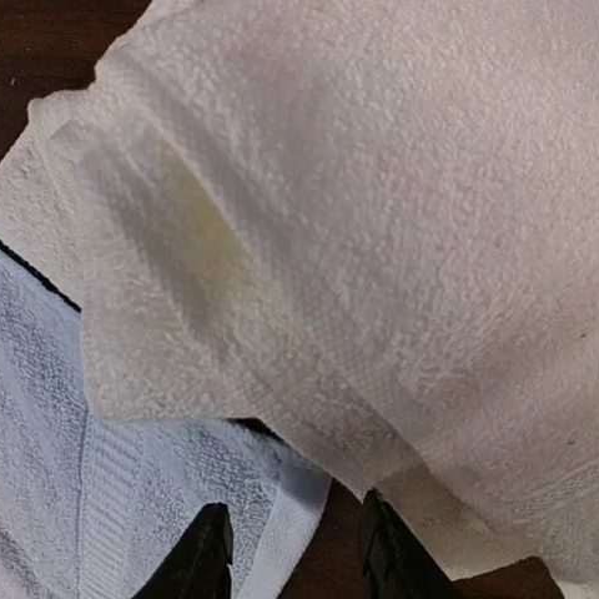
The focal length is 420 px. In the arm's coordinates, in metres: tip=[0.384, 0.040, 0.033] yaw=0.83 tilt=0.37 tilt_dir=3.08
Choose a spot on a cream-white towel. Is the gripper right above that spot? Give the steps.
Cream-white towel: at (384, 224)
Where the gripper would land: (310, 489)
Offset right in the image ≈ 0.020 m
Offset up in the image ≈ 0.068 m
Image right, in the arm's axes = (cos(yaw), sin(yaw)) = (cos(0.83), sin(0.83)) = (0.675, 0.738)
Image up, in the arm's axes = (-sin(yaw), cos(yaw)) = (-0.738, 0.675)
Move = offset right · image right + offset up · image up = 0.020 · (0.675, 0.738) + 0.068 · (-0.738, 0.675) = (-0.037, 0.061) m
Goal = tip + move = (0.384, 0.040) + (-0.037, 0.061) = (0.347, 0.101) m
Length of the move = √((-0.037)² + 0.061²) = 0.071 m
Lined up (within 0.02 m)? 0.071 ≥ 0.02, so no
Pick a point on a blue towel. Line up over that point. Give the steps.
Blue towel: at (31, 498)
Where the gripper would land: (310, 489)
Offset right in the image ≈ -0.125 m
Offset up in the image ≈ -0.038 m
Image right, in the arm's axes = (cos(yaw), sin(yaw)) = (cos(0.83), sin(0.83)) = (0.675, 0.738)
Image up, in the arm's axes = (-sin(yaw), cos(yaw)) = (-0.738, 0.675)
Move = offset right · image right + offset up · image up = -0.125 · (0.675, 0.738) + (-0.038) · (-0.738, 0.675) = (-0.056, -0.118) m
Goal = tip + move = (0.384, 0.040) + (-0.056, -0.118) = (0.328, -0.078) m
Length of the move = √((-0.056)² + (-0.118)²) = 0.131 m
Lined up before the move (within 0.02 m)? 0.131 ≥ 0.02, so no
